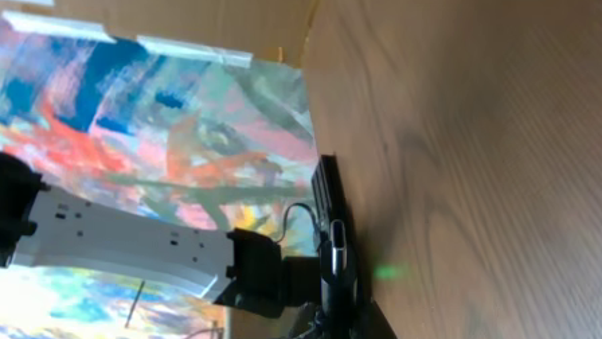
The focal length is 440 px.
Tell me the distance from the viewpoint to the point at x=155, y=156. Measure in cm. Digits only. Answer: 113.9
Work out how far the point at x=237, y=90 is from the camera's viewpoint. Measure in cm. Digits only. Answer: 102.1
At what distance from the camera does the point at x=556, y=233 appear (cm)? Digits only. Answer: 25.0
